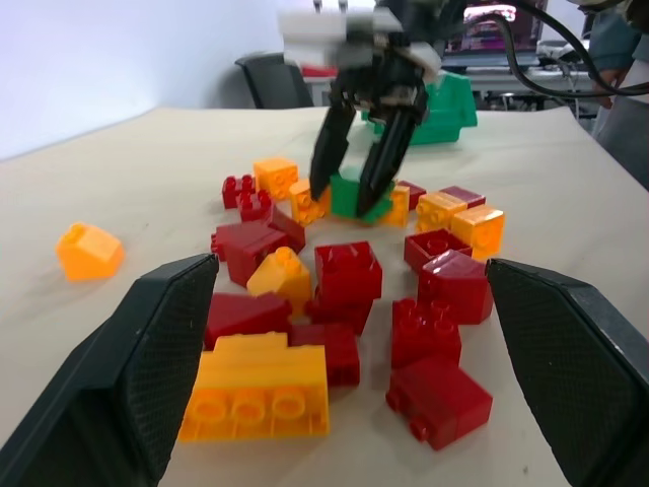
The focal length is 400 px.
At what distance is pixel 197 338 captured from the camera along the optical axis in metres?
0.089

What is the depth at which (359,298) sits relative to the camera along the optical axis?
19.2 cm

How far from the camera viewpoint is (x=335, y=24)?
7.97 inches

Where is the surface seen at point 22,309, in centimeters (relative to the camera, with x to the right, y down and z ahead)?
(-17.8, 3.8, 23.3)

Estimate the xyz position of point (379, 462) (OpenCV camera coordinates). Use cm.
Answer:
(1.9, 7.5, 13.7)

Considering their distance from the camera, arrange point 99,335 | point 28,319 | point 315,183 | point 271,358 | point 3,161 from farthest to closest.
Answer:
1. point 3,161
2. point 315,183
3. point 28,319
4. point 271,358
5. point 99,335

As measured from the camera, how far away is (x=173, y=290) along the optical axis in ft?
0.240

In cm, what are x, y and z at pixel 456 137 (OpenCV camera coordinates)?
(17.0, -13.9, 51.1)

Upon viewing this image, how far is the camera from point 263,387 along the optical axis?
12.8 cm

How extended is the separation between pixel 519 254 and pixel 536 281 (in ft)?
0.636

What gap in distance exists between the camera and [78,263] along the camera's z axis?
9.90 inches

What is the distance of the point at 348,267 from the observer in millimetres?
190

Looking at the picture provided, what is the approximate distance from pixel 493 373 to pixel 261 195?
20.6 centimetres

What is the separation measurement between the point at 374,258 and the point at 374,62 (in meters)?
0.125

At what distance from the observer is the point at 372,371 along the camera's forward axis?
174 mm

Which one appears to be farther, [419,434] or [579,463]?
[419,434]

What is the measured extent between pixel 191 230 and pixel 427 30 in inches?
8.46

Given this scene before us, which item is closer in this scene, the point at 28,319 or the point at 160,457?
the point at 160,457

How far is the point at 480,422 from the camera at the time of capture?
145mm

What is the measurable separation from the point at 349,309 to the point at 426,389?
0.057 m

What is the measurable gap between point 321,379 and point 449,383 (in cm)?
5.0

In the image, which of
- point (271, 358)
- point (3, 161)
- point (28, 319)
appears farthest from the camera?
point (3, 161)

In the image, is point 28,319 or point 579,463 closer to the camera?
point 579,463
